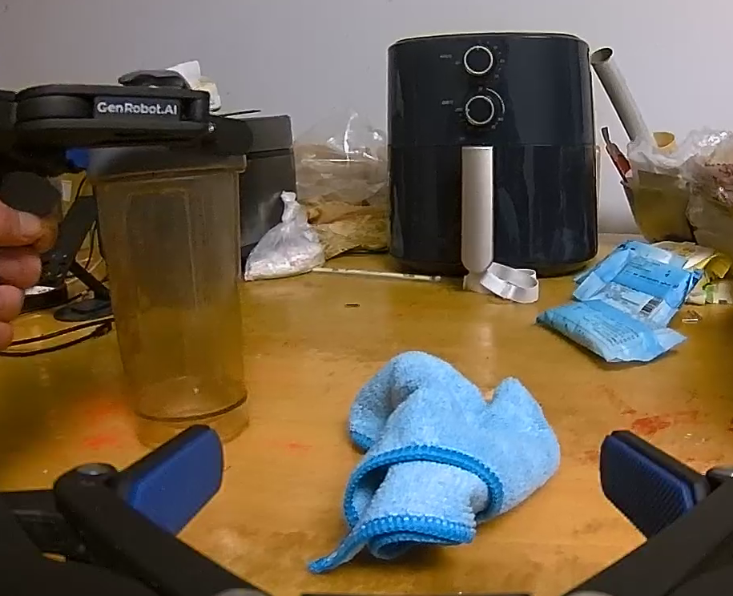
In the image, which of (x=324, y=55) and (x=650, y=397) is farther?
(x=324, y=55)

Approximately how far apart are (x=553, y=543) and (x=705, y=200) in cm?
46.9

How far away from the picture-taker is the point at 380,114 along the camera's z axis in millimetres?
1123

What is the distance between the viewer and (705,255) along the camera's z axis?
548 millimetres

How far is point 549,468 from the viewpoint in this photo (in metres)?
0.273

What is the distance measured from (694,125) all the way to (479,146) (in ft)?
1.918

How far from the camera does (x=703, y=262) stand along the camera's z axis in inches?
21.06

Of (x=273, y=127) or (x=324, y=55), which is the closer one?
(x=273, y=127)

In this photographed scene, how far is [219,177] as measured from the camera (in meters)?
0.311

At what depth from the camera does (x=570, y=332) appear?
473 millimetres

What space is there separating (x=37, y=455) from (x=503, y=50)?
1.950 feet

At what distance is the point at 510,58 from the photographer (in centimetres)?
61.5

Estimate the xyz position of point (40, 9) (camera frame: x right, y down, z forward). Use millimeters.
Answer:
(-902, -771, 1303)

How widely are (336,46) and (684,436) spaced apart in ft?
3.340

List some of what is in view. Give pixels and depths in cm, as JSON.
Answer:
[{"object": "crumpled blue cloth", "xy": [435, 454], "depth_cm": 21.7}, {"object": "wooden table", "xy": [339, 342], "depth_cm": 51.4}, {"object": "black air fryer", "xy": [491, 158], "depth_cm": 60.6}]

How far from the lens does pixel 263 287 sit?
0.707 m

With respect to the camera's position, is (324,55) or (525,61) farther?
(324,55)

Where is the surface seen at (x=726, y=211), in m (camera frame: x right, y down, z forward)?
(0.360, -0.086, 0.516)
